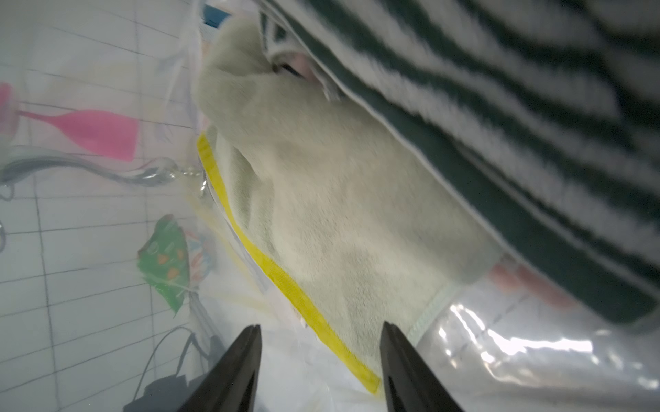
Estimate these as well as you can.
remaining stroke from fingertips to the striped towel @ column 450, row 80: 52 mm
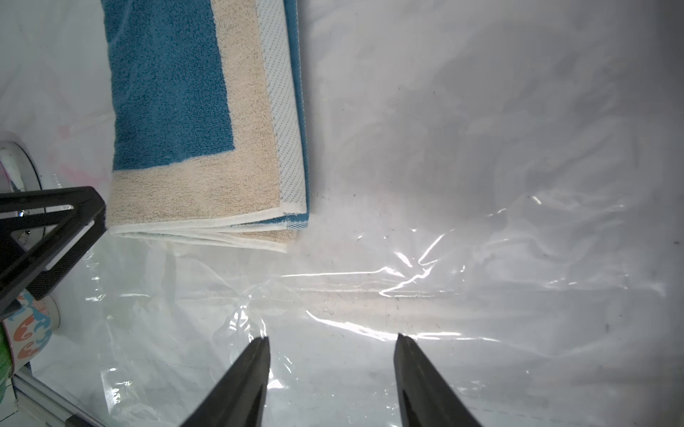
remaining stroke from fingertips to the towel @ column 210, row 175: 106 mm
